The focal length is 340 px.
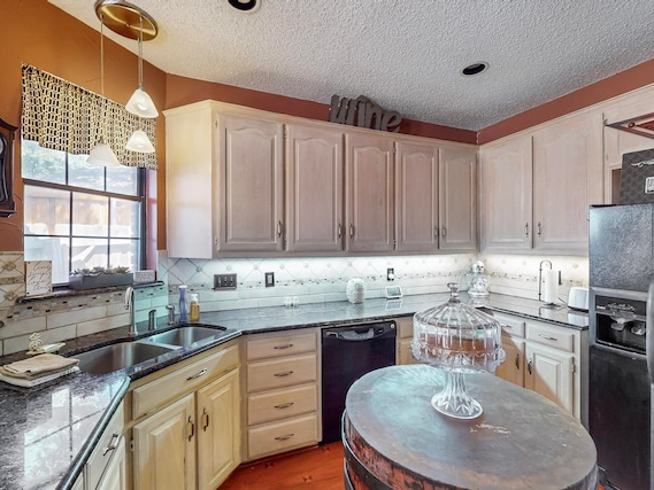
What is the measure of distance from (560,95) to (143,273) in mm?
3407

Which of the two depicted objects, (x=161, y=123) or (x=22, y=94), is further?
(x=161, y=123)

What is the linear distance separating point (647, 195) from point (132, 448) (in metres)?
2.73

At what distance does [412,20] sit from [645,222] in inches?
63.1

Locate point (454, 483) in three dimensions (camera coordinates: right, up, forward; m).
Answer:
(0.27, -0.50, 0.70)

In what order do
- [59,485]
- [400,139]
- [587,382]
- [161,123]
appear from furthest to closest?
[400,139]
[161,123]
[587,382]
[59,485]

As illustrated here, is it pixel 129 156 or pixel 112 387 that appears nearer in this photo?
pixel 112 387

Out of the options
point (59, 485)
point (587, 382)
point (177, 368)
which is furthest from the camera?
point (587, 382)

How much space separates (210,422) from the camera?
1844 mm

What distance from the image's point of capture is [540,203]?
2.64 metres

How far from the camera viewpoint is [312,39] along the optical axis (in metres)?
1.98

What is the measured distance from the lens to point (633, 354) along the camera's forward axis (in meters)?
1.69

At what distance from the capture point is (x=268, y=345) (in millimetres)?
2137

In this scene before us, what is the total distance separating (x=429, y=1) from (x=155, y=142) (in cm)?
190

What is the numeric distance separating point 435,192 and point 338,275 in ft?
3.83

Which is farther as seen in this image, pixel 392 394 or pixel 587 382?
pixel 587 382

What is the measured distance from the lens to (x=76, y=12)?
180cm

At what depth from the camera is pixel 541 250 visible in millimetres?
2640

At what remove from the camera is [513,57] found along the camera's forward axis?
2.11 metres

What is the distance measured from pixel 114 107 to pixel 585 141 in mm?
3129

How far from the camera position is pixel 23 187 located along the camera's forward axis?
5.55 feet

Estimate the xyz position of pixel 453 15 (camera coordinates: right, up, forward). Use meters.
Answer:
(0.66, 1.20, 1.73)

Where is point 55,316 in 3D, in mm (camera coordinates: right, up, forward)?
(-1379, -363, 1749)
